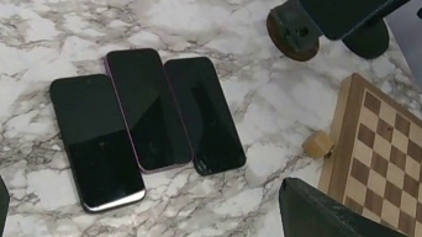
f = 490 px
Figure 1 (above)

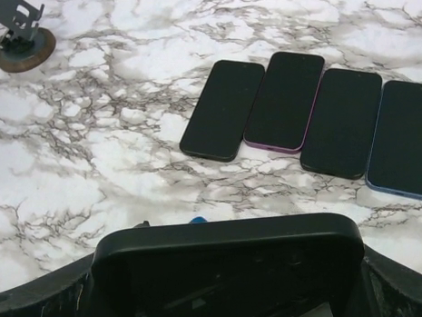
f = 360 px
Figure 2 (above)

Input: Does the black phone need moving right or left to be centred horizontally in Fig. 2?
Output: Left
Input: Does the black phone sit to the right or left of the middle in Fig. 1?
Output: Left
